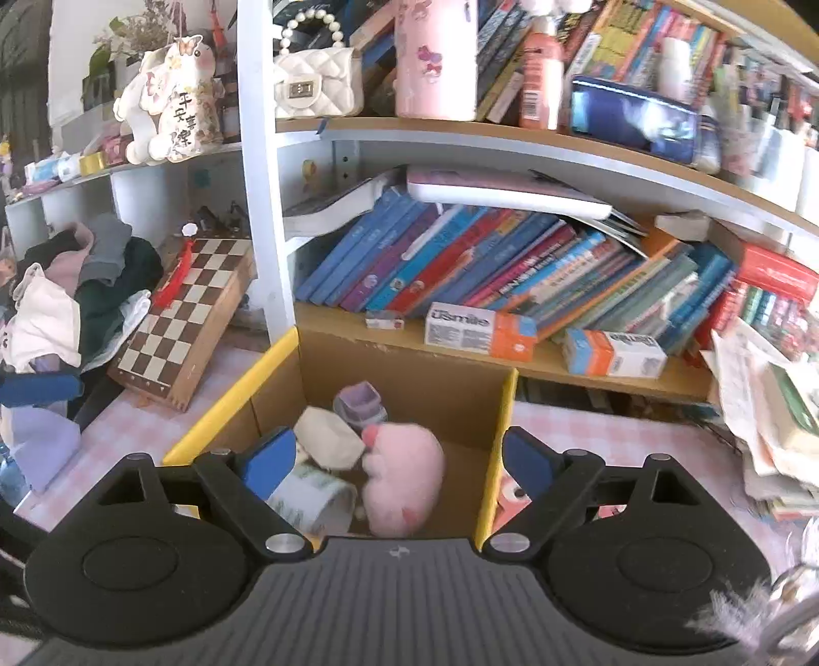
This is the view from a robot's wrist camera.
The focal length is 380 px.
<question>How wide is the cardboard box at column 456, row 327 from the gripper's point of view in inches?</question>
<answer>2.4 inches</answer>
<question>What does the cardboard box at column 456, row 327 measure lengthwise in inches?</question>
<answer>5.8 inches</answer>
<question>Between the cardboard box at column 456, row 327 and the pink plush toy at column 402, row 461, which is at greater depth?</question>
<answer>the cardboard box</answer>
